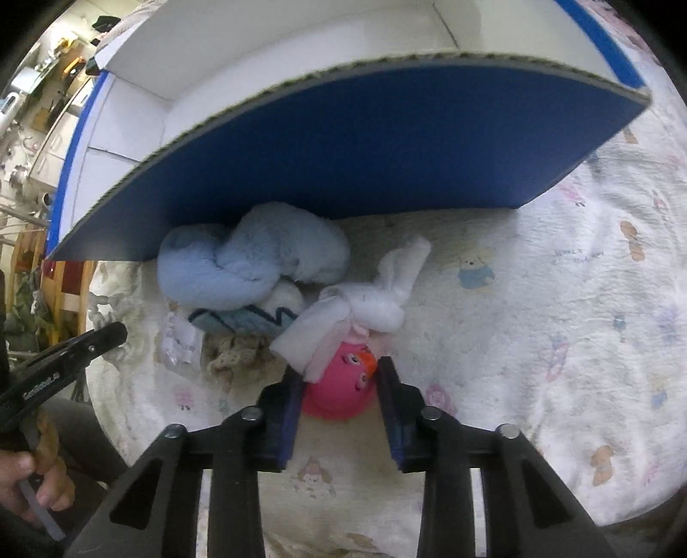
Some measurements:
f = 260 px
Q: Would point (235, 352) be more than 0.071 m from the camera in this shot?
1. Yes
2. No
A: 1
Q: 0.053 m — is point (539, 415) closer than that to the camera?
1. No
2. Yes
A: 1
Q: Report the depth value at point (135, 392).
1. 0.32 m
2. 0.56 m
3. 0.19 m
A: 3
Q: At what distance from the camera does point (550, 354) appear?
1. 0.16 m
2. 0.07 m
3. 0.10 m
4. 0.24 m
A: 3
Q: What's the straight distance from point (385, 382) over to point (249, 299)?
1. 0.04 m
2. 0.06 m
A: 2
Q: how far point (539, 415) from point (135, 392)
1. 0.64 m
2. 0.16 m
3. 0.32 m
A: 3
